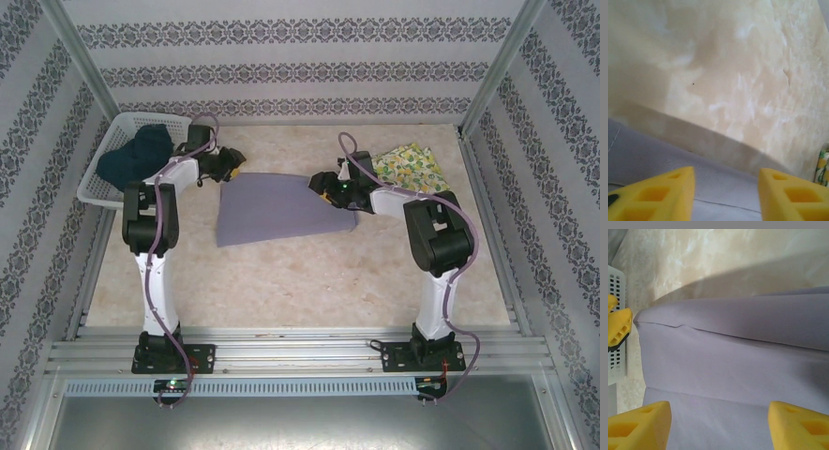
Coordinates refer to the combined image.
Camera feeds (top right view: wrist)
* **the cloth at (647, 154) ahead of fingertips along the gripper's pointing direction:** 20 mm
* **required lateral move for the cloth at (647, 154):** left
